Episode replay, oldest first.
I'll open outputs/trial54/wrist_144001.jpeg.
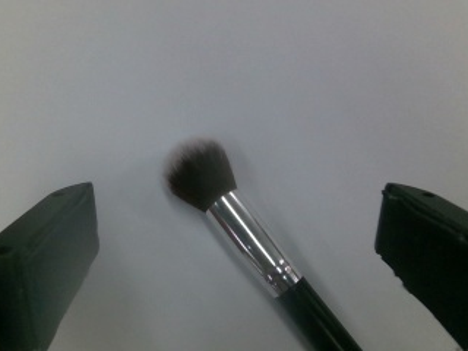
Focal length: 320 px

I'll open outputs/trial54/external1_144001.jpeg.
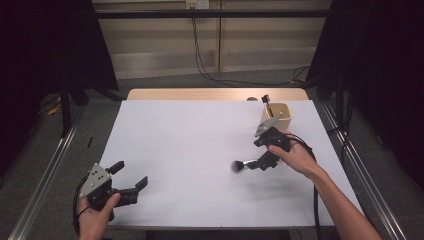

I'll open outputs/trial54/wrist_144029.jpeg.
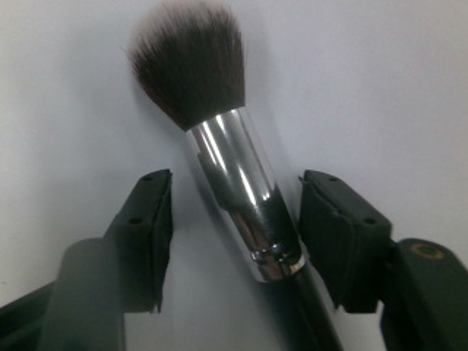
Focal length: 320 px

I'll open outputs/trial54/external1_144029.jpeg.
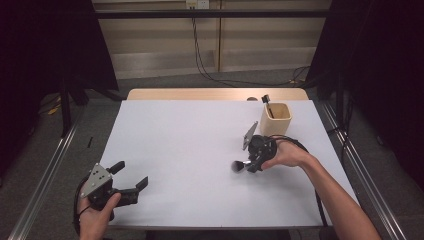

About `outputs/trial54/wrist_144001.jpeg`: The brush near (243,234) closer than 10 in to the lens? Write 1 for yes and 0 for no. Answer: 1
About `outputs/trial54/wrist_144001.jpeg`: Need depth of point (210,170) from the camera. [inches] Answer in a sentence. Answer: The depth is 5.9 in.
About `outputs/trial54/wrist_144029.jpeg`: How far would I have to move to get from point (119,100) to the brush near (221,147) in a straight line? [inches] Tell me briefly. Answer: Somewhere around 1.7 in.
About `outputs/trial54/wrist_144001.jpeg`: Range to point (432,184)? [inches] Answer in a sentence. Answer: It's about 6.8 in away.
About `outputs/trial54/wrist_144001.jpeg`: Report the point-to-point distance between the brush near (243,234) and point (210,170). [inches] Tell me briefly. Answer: Estimated: 1.3 in.
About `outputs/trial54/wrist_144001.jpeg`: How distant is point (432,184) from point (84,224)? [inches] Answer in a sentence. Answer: I'd say 6.6 in.
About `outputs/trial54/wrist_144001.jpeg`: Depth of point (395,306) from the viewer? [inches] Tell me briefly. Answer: About 6.1 in from the camera.
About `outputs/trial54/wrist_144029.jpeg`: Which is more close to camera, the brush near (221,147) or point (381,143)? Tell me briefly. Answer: The brush near (221,147), I think.
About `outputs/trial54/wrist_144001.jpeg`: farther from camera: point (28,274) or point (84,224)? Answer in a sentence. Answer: Point (84,224), it's more distant.
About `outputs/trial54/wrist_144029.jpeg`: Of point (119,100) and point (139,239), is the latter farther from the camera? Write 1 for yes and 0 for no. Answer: 0
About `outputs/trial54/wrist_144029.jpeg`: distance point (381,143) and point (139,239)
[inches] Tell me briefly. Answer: Roughly 3.4 in in a straight line.
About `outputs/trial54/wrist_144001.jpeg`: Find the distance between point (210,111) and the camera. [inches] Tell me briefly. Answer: Approximately 7.3 in.
